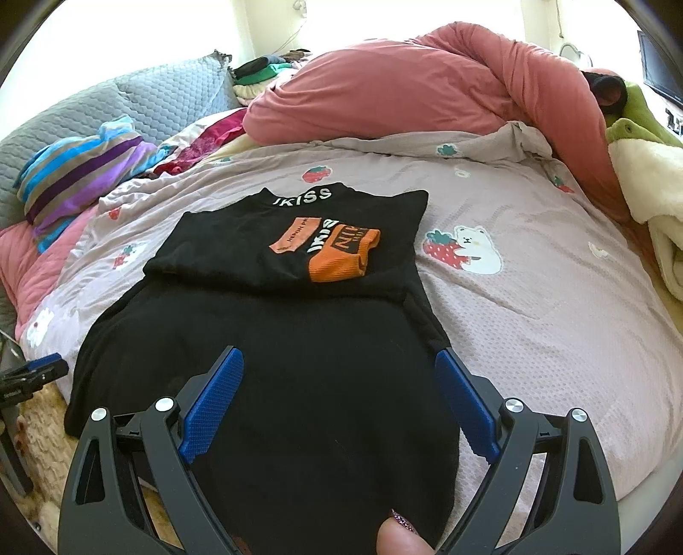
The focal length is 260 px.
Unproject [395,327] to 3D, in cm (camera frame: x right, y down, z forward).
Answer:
(4.5, 3.8, 20.6)

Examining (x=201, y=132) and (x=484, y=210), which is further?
(x=201, y=132)

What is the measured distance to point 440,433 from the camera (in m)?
0.133

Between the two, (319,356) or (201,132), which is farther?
(201,132)

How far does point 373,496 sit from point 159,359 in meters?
0.215

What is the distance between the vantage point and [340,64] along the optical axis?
0.434 metres

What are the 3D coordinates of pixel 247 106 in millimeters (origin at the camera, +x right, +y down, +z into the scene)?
(-692, -1315, 1571)

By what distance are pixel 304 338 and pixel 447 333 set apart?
0.117 m

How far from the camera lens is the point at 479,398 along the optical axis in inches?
2.91

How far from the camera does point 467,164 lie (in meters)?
0.428

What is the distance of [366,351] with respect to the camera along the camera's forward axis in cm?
19.1

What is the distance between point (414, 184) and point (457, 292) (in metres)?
0.236

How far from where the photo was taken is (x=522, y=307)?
200 millimetres

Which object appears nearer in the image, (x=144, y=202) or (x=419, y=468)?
(x=419, y=468)

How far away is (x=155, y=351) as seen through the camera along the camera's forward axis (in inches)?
8.03

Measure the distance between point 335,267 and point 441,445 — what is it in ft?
0.579

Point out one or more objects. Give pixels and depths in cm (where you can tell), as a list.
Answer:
- black garment [298,363]: 19.1 cm
- mauve quilt [534,298]: 20.4 cm
- bunched pink duvet [405,85]: 40.8 cm
- cream blanket [653,183]

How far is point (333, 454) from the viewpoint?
5.39 inches
